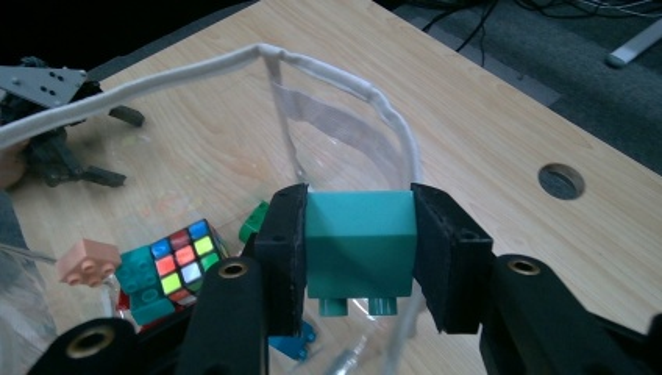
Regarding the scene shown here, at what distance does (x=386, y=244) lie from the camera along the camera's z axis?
0.092m

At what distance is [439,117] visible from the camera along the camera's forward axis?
0.439m

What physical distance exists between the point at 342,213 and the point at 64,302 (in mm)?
391

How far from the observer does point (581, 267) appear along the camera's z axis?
1.093ft

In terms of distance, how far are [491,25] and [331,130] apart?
1.625m

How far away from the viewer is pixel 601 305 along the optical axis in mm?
315

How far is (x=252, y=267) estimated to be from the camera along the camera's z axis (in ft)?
0.225

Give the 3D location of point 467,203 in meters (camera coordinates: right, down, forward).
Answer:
(0.152, 0.018, 0.376)

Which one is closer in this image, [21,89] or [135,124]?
[21,89]

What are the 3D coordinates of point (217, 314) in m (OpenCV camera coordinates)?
(-0.019, 0.021, 0.056)

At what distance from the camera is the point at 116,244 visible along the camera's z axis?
0.378 meters

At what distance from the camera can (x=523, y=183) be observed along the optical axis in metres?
0.384

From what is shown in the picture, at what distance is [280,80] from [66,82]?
264 millimetres

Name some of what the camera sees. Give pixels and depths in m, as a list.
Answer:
- teal building brick [359, 241]: 0.092 m
- white piping [336, 71]: 0.201 m

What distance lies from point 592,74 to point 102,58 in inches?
81.43

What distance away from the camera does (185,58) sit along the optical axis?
533 mm

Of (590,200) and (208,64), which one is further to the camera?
(590,200)
